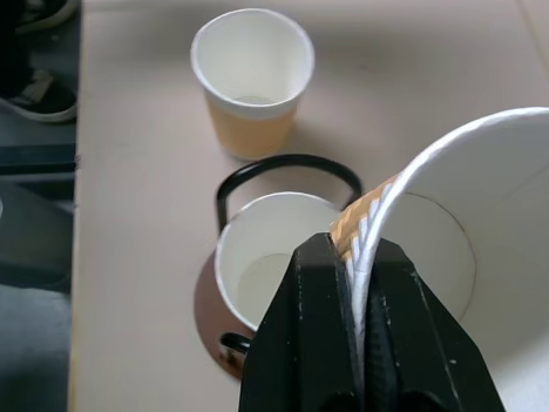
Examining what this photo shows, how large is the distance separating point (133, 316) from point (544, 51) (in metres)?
0.41

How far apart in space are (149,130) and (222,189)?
0.503ft

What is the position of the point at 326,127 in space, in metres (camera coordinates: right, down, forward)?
(0.041, -0.061, 0.360)

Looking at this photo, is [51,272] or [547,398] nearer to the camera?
[547,398]

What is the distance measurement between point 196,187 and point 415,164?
0.891ft

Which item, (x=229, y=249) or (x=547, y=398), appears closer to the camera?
(x=547, y=398)

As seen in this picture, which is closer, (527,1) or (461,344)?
(461,344)

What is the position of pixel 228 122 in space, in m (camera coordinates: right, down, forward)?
(-0.029, -0.053, 0.296)

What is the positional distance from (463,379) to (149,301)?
10.59 inches

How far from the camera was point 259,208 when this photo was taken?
23.7 centimetres

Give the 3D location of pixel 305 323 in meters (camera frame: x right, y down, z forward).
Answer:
(0.004, 0.016, 0.063)

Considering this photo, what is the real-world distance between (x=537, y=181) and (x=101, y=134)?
1.011 ft

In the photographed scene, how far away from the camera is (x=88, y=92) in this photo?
0.35 meters

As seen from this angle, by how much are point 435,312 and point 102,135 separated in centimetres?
32.1

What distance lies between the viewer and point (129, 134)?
1.132 ft

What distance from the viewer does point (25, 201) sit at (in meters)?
0.48

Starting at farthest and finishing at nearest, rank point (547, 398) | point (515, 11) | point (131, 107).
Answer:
point (515, 11)
point (131, 107)
point (547, 398)

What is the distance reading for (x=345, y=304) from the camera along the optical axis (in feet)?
0.22

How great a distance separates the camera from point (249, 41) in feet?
1.01

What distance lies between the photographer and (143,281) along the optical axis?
308mm

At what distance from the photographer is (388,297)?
67 millimetres

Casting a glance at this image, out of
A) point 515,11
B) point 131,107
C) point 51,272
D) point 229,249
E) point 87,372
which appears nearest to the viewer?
point 229,249

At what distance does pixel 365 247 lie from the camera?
0.07m
